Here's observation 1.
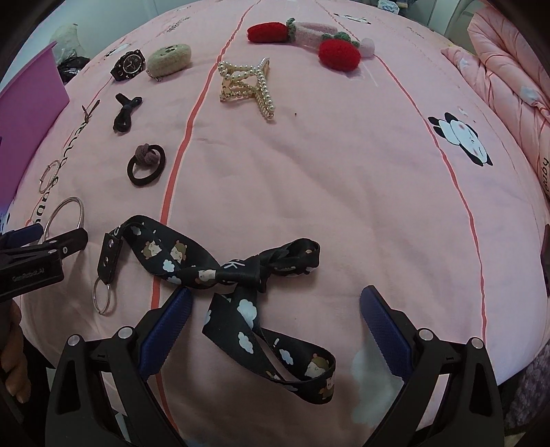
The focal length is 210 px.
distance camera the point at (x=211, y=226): 5.0 inches
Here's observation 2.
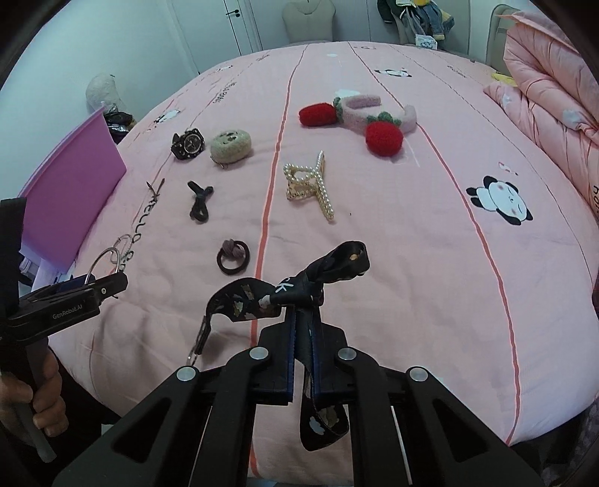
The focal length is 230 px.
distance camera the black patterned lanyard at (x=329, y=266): 4.2 inches
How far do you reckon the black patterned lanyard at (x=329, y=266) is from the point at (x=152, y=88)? 113.5 inches
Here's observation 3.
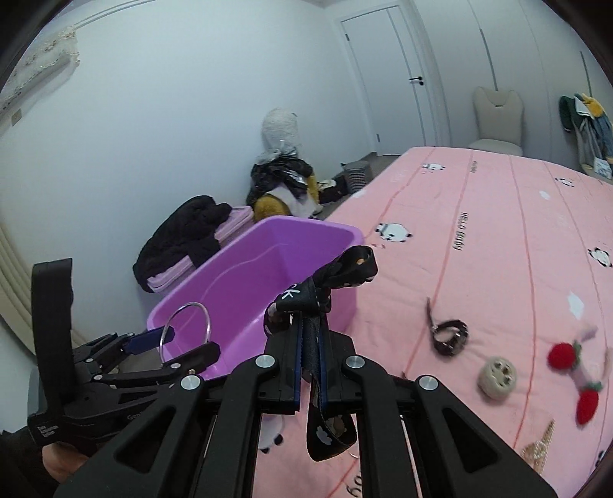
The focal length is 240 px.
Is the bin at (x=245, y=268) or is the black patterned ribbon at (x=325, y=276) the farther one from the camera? the bin
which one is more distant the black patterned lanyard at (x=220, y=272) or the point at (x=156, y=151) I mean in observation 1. the point at (x=156, y=151)
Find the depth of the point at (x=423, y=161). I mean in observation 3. 40.9 inches
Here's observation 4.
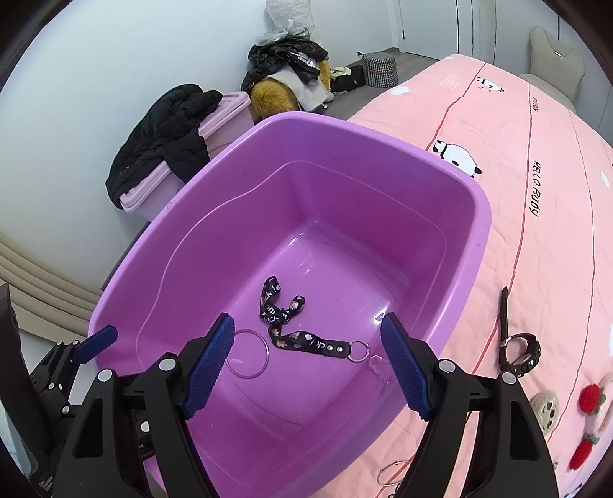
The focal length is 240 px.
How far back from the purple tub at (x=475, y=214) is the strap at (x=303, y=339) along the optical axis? 5.8 inches
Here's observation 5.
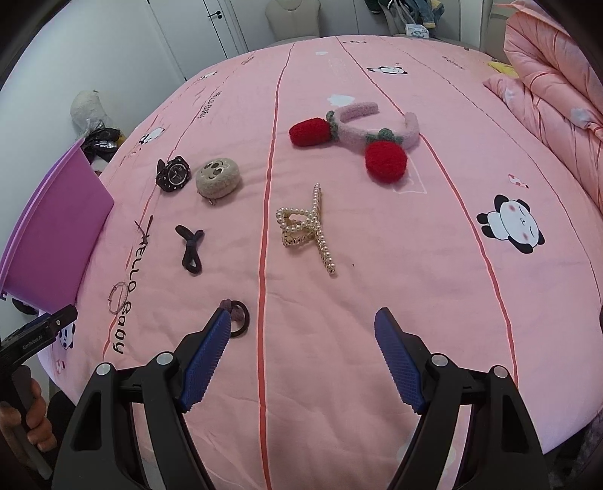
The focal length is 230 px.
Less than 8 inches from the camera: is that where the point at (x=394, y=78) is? no
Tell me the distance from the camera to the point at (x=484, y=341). 6.2 inches
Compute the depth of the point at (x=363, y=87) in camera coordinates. 17.2 inches
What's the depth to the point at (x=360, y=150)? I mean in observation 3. 107.5 inches
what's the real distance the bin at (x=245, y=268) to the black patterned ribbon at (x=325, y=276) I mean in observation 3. 16.3 inches
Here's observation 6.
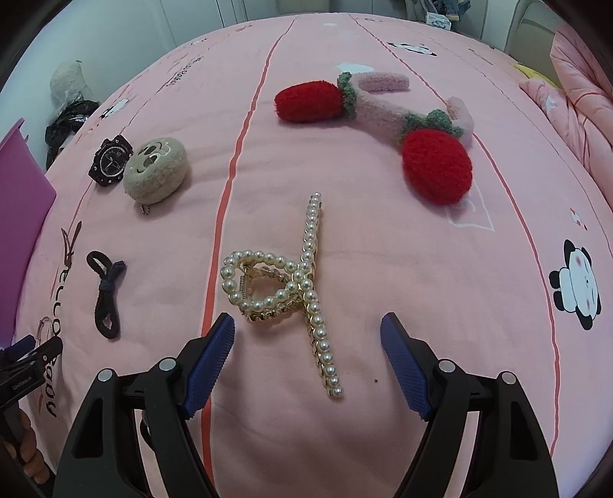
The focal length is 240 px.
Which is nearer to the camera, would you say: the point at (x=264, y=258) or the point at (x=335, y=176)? the point at (x=264, y=258)
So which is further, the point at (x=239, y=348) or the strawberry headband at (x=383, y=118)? the strawberry headband at (x=383, y=118)
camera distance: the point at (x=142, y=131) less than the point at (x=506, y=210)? no
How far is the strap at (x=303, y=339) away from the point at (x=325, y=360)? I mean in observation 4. 1.7 inches
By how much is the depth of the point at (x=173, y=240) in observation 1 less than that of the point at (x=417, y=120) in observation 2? 8.7 inches
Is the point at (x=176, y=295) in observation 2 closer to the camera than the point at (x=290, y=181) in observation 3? yes
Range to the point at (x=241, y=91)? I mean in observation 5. 21.9 inches
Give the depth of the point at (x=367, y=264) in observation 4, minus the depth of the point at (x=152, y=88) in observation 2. -50.3 inches
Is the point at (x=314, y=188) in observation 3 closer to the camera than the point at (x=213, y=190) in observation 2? no
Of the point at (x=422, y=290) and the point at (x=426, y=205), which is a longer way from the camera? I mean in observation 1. the point at (x=426, y=205)
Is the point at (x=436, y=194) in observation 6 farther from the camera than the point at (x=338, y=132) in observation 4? no
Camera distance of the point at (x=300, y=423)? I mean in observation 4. 10.3 inches
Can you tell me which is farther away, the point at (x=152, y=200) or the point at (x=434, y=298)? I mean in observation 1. the point at (x=152, y=200)
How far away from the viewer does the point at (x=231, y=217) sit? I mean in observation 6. 6.3 inches
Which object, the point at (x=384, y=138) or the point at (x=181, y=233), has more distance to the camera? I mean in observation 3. the point at (x=384, y=138)
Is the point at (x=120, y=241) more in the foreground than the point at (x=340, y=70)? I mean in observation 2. yes
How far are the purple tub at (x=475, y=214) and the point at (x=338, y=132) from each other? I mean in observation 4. 5.9 inches
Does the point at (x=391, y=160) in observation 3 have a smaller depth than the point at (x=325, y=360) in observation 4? no
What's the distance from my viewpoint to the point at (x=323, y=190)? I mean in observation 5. 11.2 inches
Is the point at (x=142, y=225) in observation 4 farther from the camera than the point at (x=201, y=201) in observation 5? yes
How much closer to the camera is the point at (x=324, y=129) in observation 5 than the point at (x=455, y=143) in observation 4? 3.2 inches
